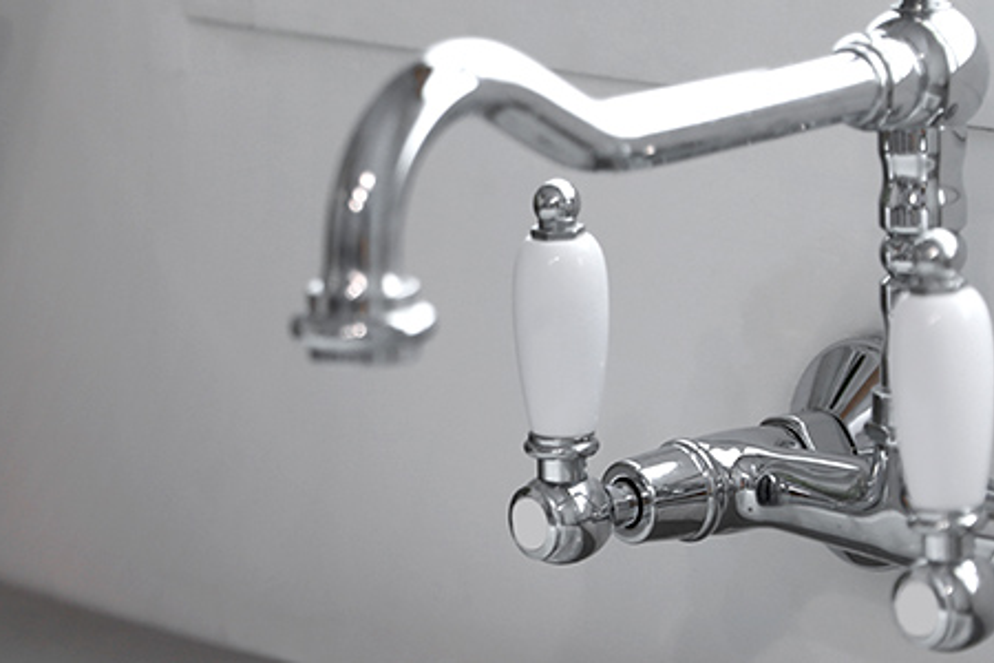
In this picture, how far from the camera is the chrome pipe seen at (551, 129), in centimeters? Around 100.5 centimeters.
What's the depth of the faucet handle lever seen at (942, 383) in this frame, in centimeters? Around 106.6 centimeters.
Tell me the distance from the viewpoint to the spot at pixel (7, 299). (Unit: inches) Around 61.7 inches.
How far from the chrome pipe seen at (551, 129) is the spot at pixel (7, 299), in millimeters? Around 597 millimeters.
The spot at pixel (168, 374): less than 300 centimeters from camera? Yes.
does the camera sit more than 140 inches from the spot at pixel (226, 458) No.
